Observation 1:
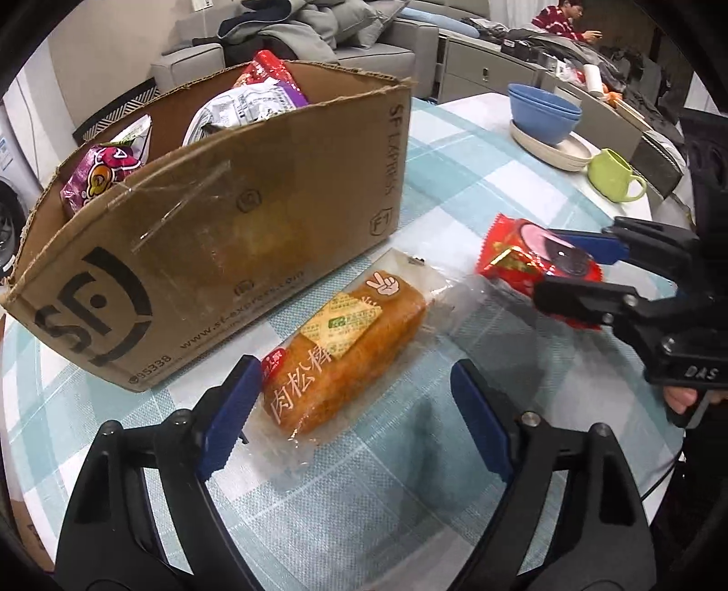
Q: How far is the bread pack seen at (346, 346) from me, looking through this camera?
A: 0.116 metres
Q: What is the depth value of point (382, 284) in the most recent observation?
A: 0.133 metres
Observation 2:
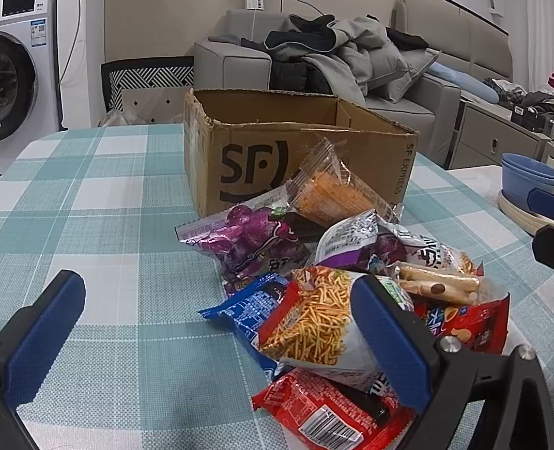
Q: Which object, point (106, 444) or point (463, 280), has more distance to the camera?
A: point (463, 280)
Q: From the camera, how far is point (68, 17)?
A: 0.847 metres
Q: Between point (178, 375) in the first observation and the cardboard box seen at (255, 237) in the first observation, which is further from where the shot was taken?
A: point (178, 375) in the first observation
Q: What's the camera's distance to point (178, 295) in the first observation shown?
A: 0.097 metres
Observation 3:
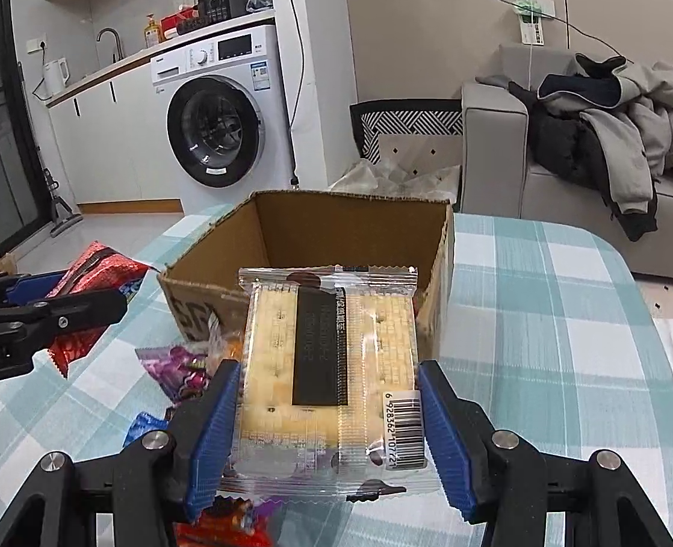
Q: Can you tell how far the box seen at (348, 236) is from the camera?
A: 0.348 metres
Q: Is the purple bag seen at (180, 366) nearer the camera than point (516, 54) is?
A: yes
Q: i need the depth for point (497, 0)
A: 1.203 metres
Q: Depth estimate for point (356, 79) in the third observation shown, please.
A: 1.653 metres
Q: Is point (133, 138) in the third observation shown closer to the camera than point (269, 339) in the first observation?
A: no
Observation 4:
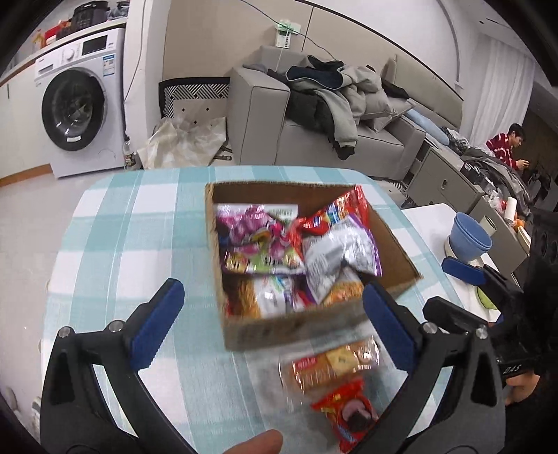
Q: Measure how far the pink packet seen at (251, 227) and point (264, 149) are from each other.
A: 0.941 metres
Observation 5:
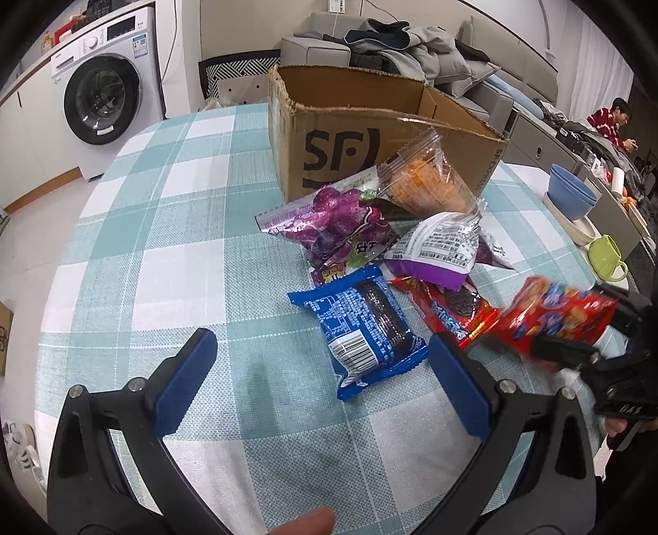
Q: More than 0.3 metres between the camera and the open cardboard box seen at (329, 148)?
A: no
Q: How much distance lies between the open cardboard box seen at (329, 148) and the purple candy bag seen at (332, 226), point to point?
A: 0.055 metres
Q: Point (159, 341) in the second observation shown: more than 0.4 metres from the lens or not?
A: no
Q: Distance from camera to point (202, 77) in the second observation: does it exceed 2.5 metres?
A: no
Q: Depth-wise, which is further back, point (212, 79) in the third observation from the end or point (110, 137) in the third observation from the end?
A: point (110, 137) in the third observation from the end
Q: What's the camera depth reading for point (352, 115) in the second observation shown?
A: 0.352 metres
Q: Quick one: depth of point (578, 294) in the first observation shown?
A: 0.100 metres
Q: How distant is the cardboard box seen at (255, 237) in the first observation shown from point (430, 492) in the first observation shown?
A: 0.143 metres
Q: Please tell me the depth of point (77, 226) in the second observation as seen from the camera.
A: 0.263 metres
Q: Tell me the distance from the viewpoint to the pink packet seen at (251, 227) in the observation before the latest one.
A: 0.202 metres
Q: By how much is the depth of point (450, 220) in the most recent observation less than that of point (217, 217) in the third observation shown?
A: 0.450 metres
